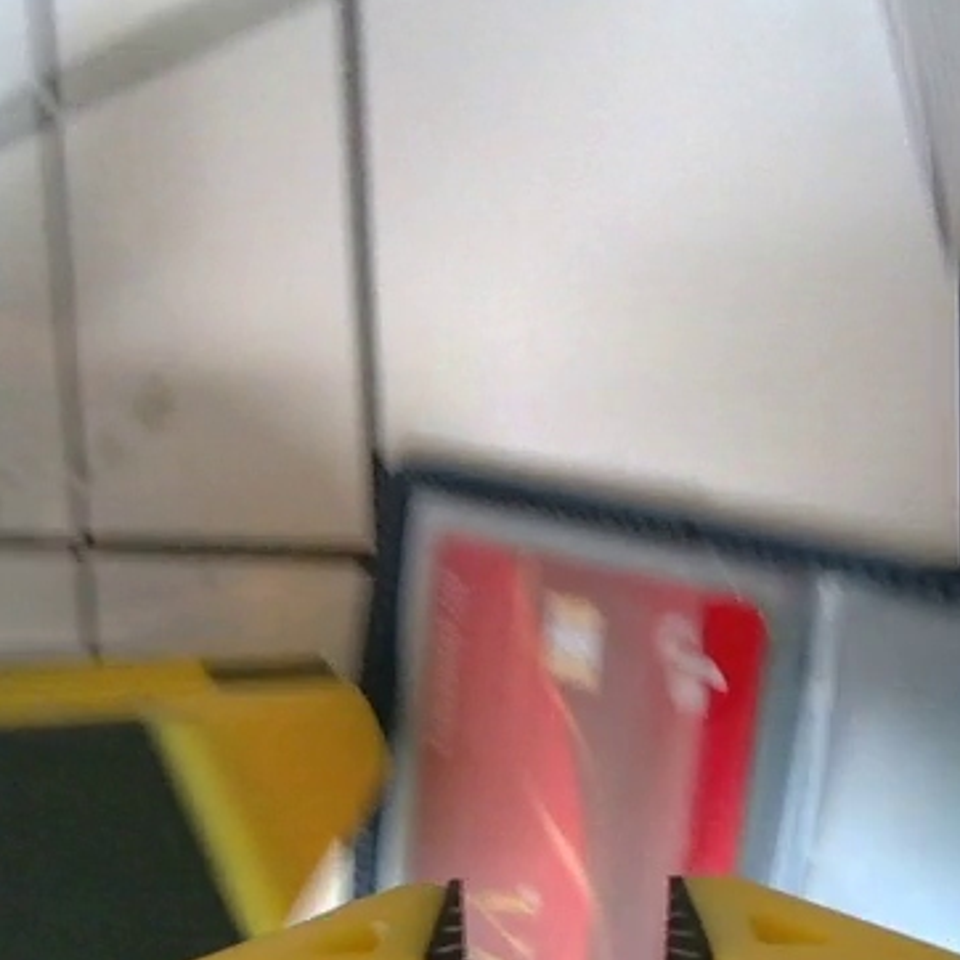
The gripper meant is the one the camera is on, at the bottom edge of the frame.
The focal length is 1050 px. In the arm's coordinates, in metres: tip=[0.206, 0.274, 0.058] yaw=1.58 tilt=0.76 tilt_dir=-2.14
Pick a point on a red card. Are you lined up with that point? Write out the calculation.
Red card: at (584, 722)
Where the gripper would land if it went straight down: (791, 806)
Gap right in the picture ≈ -0.031 m
Gap up in the picture ≈ 0.006 m
Picture right, in the arm's axes = (cos(yaw), sin(yaw)) = (cos(1.58), sin(1.58)) = (-0.009, 1.000)
Picture up, in the arm's axes = (-sin(yaw), cos(yaw)) = (-1.000, -0.009)
Move = gap right × picture right + gap up × picture up = -0.031 × (-0.009, 1.000) + 0.006 × (-1.000, -0.009) = (-0.006, -0.031) m
Target = tip + move = (0.206, 0.274) + (-0.006, -0.031) = (0.200, 0.243) m
Length of the move = √((-0.006)² + (-0.031)²) = 0.032 m
Lined up (within 0.02 m)? 0.032 ≥ 0.02, so no
